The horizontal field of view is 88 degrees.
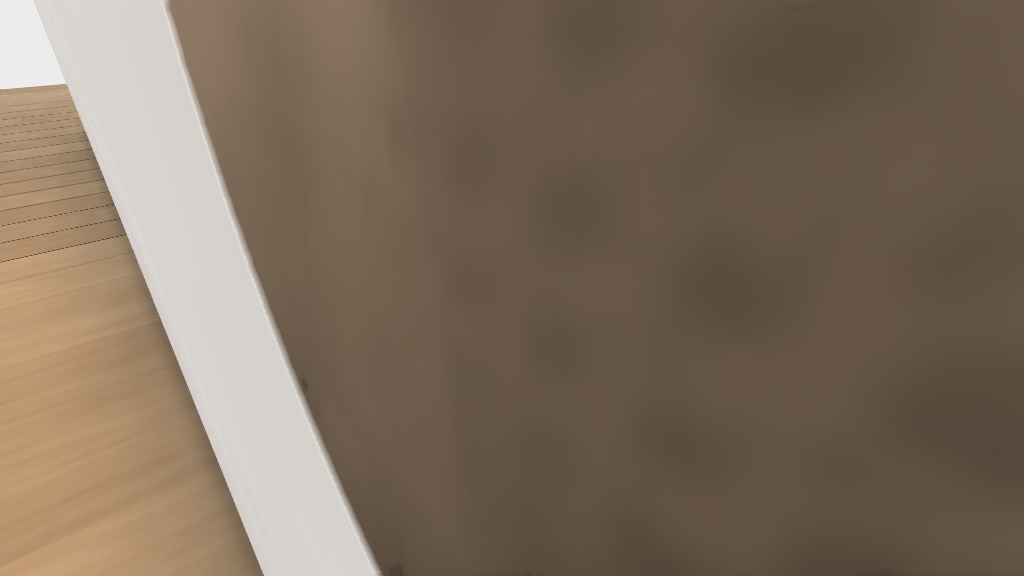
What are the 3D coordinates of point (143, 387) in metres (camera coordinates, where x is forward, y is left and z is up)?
(1.149, 0.793, -0.214)

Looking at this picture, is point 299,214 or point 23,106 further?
point 23,106

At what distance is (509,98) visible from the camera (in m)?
0.160

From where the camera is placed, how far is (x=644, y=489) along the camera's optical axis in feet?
0.551

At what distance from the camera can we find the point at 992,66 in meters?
0.075

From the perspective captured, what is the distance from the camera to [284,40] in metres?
0.297

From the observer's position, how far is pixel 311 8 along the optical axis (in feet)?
0.834

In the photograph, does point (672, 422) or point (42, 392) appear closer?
point (672, 422)

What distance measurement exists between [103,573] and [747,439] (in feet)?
3.441

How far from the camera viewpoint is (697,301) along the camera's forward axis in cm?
12.9

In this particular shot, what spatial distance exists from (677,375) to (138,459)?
1.167 metres

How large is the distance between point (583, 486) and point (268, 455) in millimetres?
176

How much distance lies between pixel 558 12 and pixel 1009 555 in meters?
0.144

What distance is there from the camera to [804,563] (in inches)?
5.04

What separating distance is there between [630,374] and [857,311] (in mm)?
67

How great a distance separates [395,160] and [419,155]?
0.023 m

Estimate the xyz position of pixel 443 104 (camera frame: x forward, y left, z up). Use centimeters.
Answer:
(19.0, 2.4, 6.5)

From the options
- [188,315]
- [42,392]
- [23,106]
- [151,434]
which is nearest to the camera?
[188,315]

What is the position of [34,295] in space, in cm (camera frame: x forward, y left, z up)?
(141.5, 126.4, -2.0)

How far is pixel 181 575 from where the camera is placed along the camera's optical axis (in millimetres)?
820

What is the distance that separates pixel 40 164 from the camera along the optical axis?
7.122 feet

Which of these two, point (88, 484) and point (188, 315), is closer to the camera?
point (188, 315)

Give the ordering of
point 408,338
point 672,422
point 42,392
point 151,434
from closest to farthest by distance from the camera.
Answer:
1. point 672,422
2. point 408,338
3. point 151,434
4. point 42,392
